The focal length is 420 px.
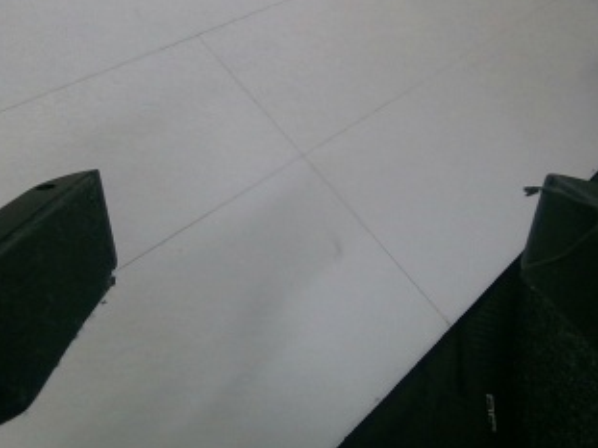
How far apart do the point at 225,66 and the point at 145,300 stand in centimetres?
13.1

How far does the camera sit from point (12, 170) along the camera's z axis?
0.172m

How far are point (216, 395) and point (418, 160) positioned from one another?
0.155 metres

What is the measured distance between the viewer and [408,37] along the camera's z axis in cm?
26.8

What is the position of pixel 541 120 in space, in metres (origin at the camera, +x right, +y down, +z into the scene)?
(0.153, -0.066, 0.266)

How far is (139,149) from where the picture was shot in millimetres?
191

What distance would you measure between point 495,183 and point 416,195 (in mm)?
52

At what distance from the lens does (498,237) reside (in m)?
0.219

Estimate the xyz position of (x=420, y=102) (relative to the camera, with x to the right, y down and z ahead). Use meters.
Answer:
(0.071, -0.071, 0.245)

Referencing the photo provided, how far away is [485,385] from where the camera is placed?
24.7cm

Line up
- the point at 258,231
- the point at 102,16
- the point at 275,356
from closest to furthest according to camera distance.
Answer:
the point at 275,356 → the point at 258,231 → the point at 102,16

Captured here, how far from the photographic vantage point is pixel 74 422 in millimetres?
141

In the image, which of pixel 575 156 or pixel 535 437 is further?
pixel 575 156

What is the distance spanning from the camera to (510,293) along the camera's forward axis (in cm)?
24.4

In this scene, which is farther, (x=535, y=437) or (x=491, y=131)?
(x=491, y=131)

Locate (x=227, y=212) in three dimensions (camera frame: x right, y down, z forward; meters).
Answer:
(-0.032, -0.005, 0.188)

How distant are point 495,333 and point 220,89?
8.24 inches

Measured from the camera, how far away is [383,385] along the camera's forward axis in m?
0.173

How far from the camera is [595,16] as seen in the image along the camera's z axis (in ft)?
1.088

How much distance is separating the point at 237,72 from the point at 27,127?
0.341 feet

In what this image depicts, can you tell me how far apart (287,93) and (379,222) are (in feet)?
0.281

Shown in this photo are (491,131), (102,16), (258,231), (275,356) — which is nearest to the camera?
(275,356)
